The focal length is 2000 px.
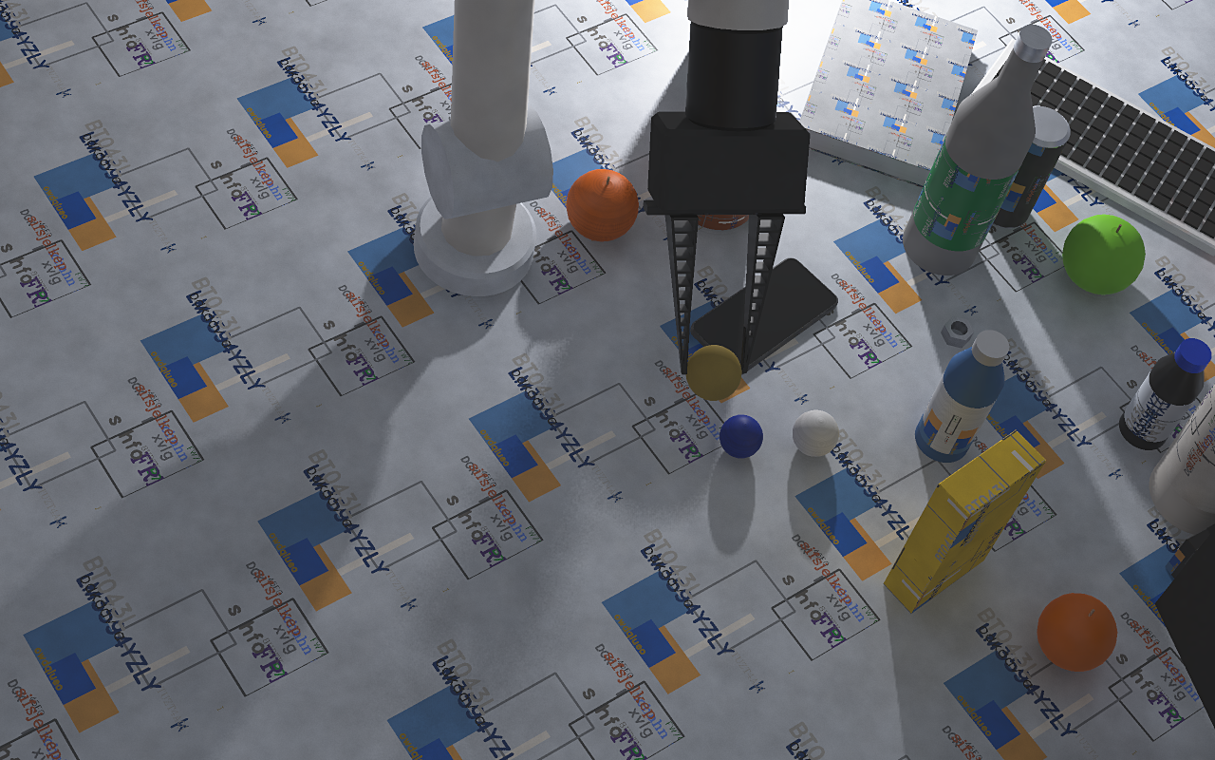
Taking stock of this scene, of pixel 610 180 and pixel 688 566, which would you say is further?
pixel 610 180

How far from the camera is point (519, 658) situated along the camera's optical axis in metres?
1.687

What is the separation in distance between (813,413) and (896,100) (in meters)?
0.423

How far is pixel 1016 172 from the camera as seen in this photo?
187.9 cm

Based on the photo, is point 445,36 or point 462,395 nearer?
point 462,395

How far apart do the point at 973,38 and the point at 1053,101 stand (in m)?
0.109

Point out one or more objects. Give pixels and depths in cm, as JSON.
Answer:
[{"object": "phone", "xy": [780, 314], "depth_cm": 192.2}, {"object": "nut", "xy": [959, 326], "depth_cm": 194.9}]

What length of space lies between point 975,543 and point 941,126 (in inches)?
20.72

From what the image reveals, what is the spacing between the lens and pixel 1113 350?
6.460 feet

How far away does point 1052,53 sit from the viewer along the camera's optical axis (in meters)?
2.189

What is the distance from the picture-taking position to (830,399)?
188.5 cm

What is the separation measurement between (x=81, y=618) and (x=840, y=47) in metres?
0.984

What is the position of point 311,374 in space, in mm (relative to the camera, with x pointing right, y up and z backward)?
(-268, 5, -1815)

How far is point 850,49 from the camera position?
2107mm

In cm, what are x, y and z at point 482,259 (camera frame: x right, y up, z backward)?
(-11.7, 11.2, -187.2)

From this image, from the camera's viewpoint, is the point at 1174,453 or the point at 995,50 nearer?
the point at 1174,453

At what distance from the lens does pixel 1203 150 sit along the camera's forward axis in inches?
83.49

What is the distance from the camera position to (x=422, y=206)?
6.236ft
